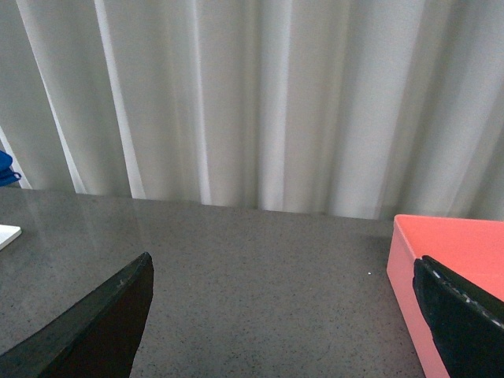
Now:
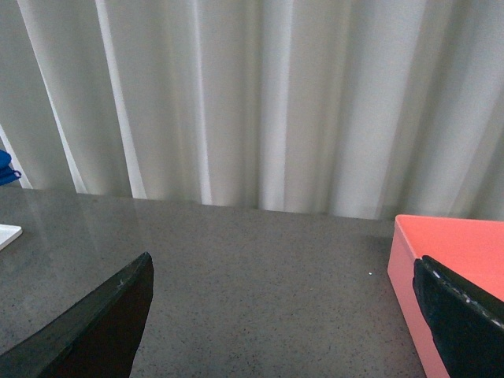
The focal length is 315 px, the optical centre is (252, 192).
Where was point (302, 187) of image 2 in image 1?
[301, 186]
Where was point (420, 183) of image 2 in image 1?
[419, 182]
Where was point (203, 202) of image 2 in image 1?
[203, 202]
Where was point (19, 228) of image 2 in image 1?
[18, 229]
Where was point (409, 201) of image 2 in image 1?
[408, 201]
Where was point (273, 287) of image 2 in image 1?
[272, 287]
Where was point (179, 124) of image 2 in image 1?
[179, 125]
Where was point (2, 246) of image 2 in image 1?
[2, 246]
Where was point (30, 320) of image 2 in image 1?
[29, 321]
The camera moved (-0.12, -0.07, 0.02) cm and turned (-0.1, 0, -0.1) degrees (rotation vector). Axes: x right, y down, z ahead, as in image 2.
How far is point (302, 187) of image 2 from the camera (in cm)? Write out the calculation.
In image 1: (301, 186)
Lens distortion: small
Corrected for the turn = (301, 186) rotated by (0.1, 0, 0.1) degrees = (301, 186)
Disparity in x = 301 − 302 = -1 px, too small to triangulate
Estimated depth ≈ 66.3 cm
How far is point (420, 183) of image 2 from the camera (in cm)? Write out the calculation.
In image 1: (419, 182)
Lens distortion: small
Corrected for the turn = (419, 182) rotated by (0.1, 0, 0.1) degrees = (419, 182)
Disparity in x = 419 − 420 = -1 px, too small to triangulate
Estimated depth ≈ 63.3 cm
